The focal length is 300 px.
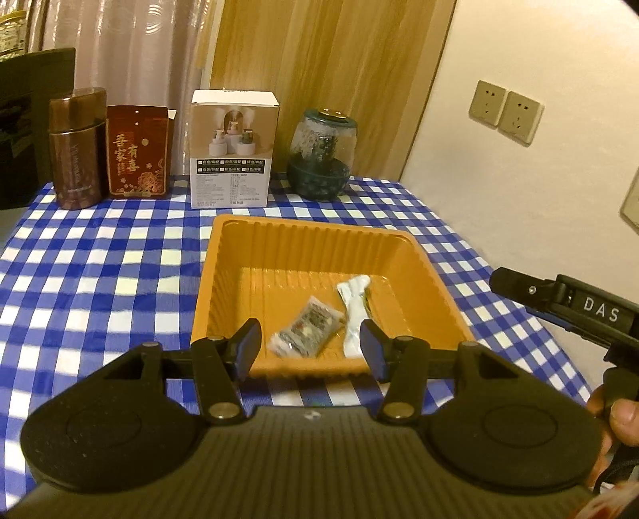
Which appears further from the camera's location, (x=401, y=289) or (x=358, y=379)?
(x=401, y=289)

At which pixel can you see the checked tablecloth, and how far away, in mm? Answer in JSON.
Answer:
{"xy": [100, 260], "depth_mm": 322}

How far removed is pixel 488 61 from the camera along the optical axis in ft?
1.460

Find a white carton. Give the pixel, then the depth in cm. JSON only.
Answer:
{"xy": [232, 150], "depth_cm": 42.7}

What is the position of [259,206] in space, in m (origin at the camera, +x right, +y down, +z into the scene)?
(-0.088, -0.079, 0.505)

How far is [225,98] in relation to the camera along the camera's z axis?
1.293 feet

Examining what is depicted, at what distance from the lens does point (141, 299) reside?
29.7cm

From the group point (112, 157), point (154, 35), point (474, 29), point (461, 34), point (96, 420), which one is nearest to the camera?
point (96, 420)

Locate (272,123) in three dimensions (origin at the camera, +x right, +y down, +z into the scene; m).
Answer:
(-0.058, -0.194, 0.419)

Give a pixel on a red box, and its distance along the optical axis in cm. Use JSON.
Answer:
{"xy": [137, 154], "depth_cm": 40.1}

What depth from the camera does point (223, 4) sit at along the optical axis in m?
0.368

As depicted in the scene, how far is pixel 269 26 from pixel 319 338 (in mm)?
518

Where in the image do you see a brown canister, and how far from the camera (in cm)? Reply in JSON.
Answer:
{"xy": [77, 150], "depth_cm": 33.7}

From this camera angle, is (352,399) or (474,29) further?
(474,29)

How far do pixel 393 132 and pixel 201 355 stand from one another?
698mm

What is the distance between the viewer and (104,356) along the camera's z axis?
0.228 metres

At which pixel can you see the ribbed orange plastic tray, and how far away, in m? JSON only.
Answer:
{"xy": [280, 244], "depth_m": 0.375}

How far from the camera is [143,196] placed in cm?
44.8

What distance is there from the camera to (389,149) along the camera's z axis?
690 mm

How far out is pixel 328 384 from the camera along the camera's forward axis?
10.63 inches

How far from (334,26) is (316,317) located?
52.8cm

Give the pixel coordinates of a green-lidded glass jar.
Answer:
(324, 154)

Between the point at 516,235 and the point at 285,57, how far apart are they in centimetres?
54.5
